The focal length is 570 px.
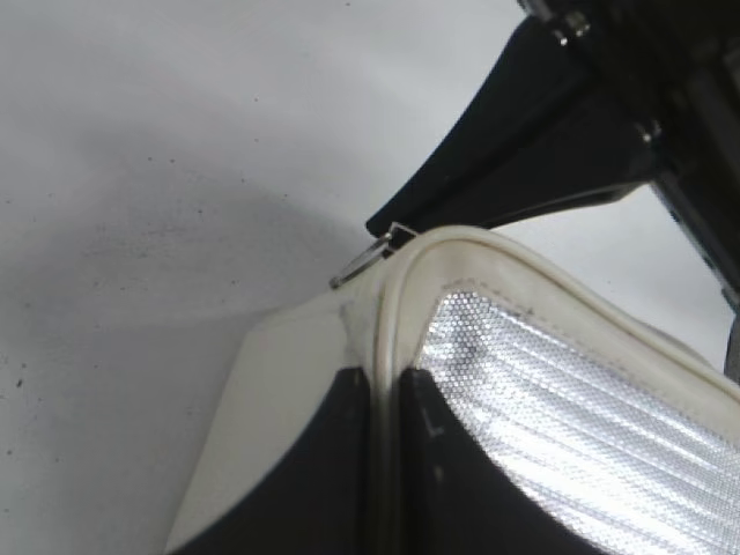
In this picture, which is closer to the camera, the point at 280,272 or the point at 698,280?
the point at 280,272

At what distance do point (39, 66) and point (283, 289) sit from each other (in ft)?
0.45

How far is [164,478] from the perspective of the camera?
228 mm

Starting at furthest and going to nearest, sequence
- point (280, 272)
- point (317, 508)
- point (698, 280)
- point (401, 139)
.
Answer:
1. point (698, 280)
2. point (401, 139)
3. point (280, 272)
4. point (317, 508)

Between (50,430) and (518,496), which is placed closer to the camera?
(518,496)

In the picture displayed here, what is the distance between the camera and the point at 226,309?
0.25m

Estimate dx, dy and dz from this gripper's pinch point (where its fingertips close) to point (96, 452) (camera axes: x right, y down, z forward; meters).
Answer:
(-0.108, 0.040, 0.101)

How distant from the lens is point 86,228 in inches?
9.25

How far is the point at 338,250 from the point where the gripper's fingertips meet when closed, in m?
0.16

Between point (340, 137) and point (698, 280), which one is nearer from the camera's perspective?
point (340, 137)

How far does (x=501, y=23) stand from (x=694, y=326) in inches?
8.44

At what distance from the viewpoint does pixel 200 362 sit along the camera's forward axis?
9.49 inches

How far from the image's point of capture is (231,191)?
0.26 meters

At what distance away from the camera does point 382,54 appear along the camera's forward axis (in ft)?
1.00

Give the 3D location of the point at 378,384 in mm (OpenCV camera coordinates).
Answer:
(2, 25, 112)

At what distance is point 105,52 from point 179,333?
0.417 ft

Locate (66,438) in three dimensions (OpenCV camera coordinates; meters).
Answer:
(-0.115, 0.069, 0.218)

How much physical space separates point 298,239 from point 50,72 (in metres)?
0.12

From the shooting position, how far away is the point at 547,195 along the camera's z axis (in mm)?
146

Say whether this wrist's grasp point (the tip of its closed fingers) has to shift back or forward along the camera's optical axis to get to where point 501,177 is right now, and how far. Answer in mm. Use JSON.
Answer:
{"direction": "forward", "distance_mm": 29}

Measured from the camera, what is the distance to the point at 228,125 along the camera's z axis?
0.870 ft

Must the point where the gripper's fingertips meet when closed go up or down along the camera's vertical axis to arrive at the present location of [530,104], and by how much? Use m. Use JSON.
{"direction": "up", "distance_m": 0.073}

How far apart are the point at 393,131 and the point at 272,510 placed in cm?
24.8

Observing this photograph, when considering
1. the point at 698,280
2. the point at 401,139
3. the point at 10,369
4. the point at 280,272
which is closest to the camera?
the point at 10,369

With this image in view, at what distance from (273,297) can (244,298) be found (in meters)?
0.01

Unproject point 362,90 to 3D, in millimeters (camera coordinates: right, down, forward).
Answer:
(-4, -87, 295)

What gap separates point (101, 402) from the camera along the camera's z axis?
225 mm
